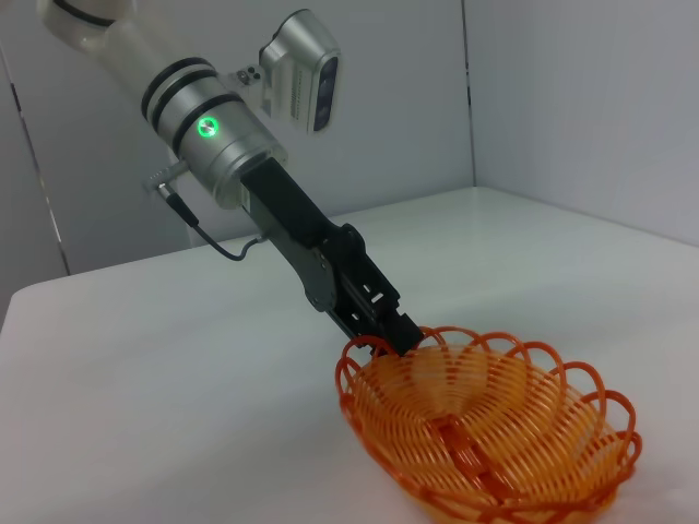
- In terms of depth, which comes first from the camera: pixel column 47, row 273 or the basket seen at column 487, row 429?
- the basket seen at column 487, row 429
- Estimate the camera's range to pixel column 468, row 320. (Unit: cm) A rough figure will do.
- 50 centimetres
- Quick one: pixel column 194, row 425 or pixel column 109, row 248, which is farther out from the camera?
- pixel column 109, row 248
- Which is farther from the spot the photo was taken from, pixel column 683, row 258 or pixel column 430, row 34?
- pixel column 430, row 34
- Depth to pixel column 265, row 203, please. (Unit: cm) A rough figure will do.
- 37 centimetres
